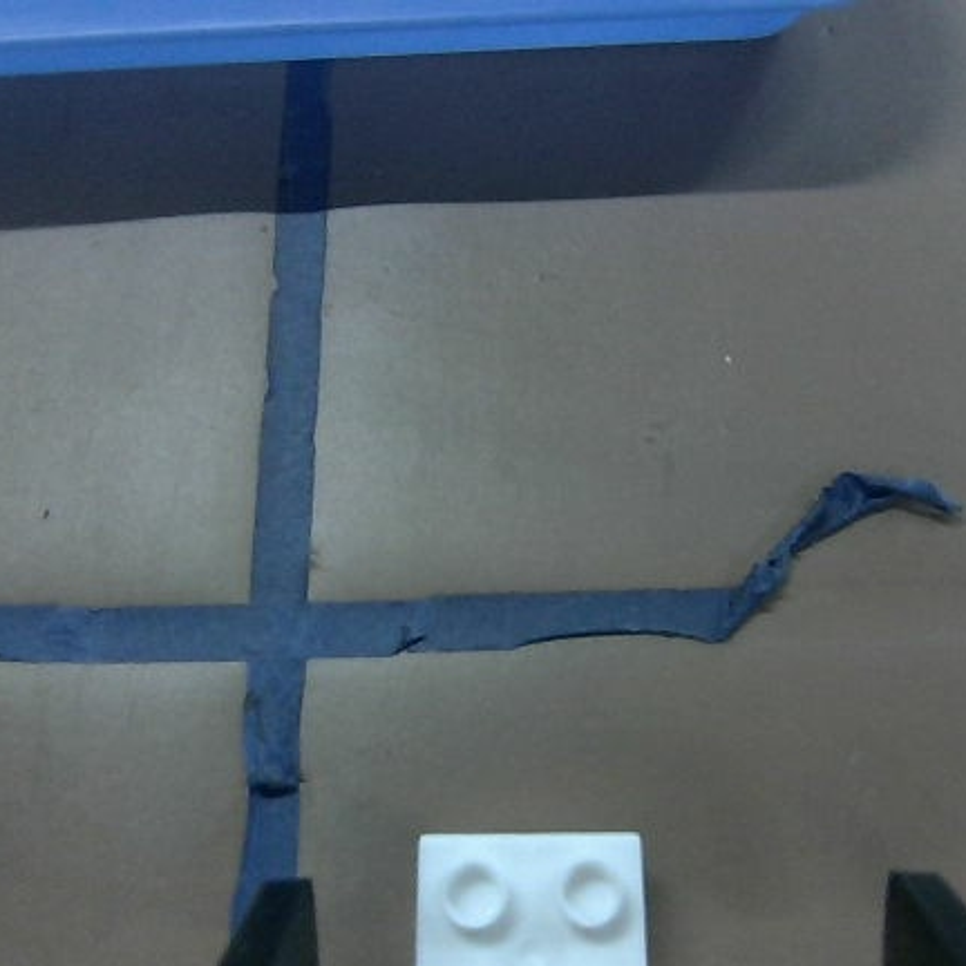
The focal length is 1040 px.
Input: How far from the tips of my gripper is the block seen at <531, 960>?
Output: 16mm.
